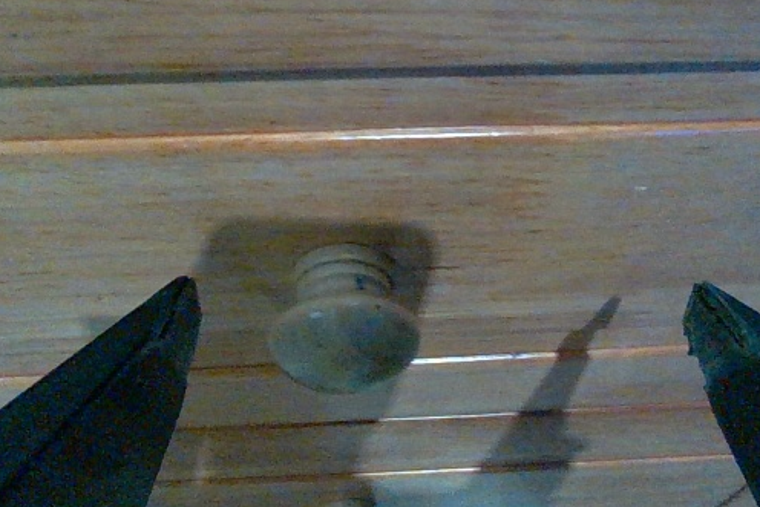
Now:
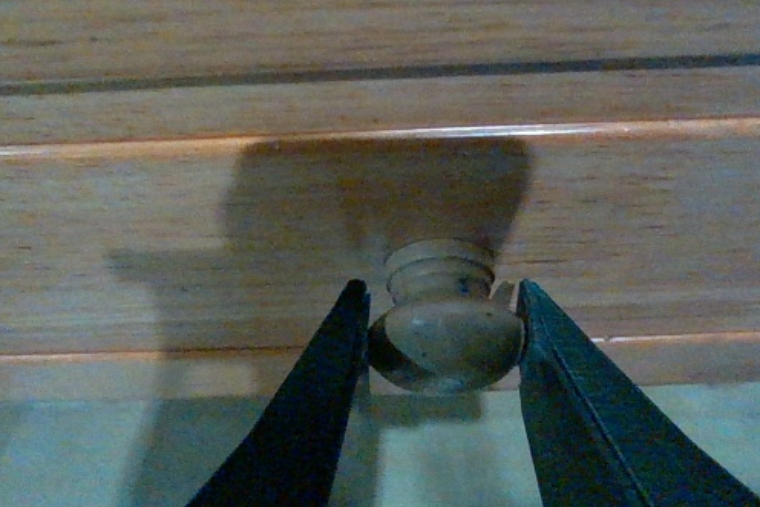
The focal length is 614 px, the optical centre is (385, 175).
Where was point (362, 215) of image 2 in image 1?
moved
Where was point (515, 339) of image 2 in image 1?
on the gripper
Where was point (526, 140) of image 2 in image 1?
moved
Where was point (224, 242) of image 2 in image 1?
moved
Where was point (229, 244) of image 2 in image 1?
moved
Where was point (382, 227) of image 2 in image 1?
moved
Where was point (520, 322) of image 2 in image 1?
on the gripper
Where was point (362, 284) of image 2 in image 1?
on the gripper
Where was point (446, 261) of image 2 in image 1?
moved
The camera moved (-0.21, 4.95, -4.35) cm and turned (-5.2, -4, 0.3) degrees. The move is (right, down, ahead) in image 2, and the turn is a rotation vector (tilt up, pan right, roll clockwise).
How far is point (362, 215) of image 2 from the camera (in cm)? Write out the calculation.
In image 1: it moved, so can't triangulate
Depth by eye ~ 9.1 cm
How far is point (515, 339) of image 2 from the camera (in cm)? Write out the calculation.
In image 1: it moves with the camera, so can't triangulate
Depth by eye ~ 8.9 cm
